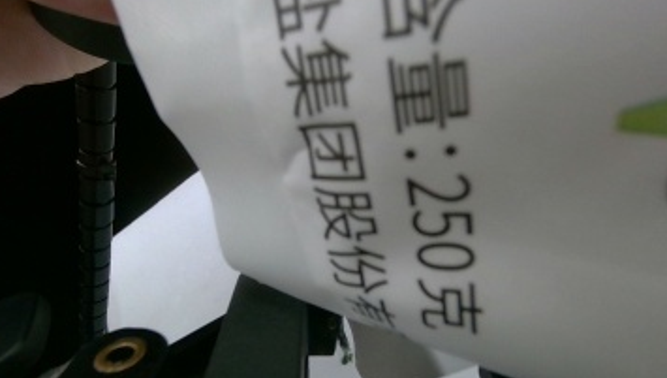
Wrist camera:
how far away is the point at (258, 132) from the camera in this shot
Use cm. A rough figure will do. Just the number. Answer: 6
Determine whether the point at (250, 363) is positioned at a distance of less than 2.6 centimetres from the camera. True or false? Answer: False
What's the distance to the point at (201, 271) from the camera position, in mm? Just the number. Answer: 293
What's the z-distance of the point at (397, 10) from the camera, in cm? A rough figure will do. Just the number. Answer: 5
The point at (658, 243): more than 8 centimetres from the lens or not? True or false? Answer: False
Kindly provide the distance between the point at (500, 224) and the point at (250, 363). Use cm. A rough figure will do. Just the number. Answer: 4
